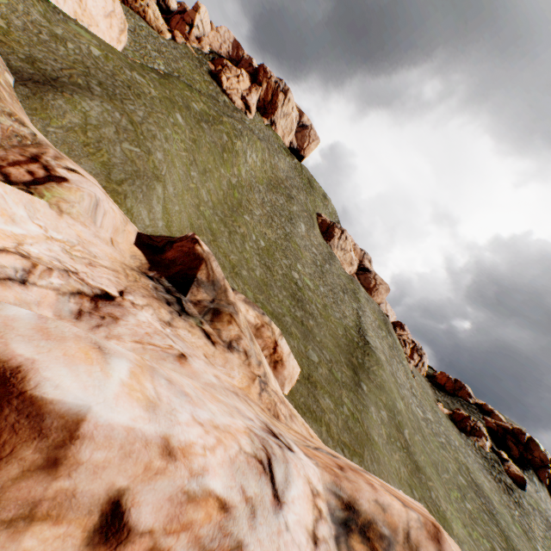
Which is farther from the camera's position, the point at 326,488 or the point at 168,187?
the point at 168,187

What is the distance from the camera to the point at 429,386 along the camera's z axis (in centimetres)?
5553

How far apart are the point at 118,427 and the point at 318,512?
152 inches

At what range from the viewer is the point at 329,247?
6006cm

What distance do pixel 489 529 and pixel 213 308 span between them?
109 feet

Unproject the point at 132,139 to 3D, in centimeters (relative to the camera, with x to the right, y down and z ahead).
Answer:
(-856, -815, 1645)

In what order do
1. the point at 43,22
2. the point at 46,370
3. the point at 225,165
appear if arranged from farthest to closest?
the point at 225,165 → the point at 43,22 → the point at 46,370

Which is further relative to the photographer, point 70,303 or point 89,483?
point 70,303

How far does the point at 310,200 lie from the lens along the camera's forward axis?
70500 millimetres

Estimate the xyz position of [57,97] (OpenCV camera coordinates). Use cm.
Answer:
(-1058, -862, 1335)

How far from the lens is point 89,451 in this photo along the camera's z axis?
2061 mm

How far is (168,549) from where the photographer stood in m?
2.29

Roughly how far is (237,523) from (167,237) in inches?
589

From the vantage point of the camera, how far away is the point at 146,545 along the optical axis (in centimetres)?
221

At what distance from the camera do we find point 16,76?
41.8 ft

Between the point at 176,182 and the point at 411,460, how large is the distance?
27909mm

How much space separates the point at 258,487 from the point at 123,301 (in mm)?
6475

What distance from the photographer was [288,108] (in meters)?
73.9

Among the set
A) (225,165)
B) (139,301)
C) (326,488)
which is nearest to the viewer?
(326,488)

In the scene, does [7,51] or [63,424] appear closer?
[63,424]

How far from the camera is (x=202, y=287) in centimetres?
1247

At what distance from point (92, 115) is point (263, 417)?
17120 millimetres

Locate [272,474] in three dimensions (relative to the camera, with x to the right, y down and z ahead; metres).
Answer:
(-0.04, 2.74, 3.79)
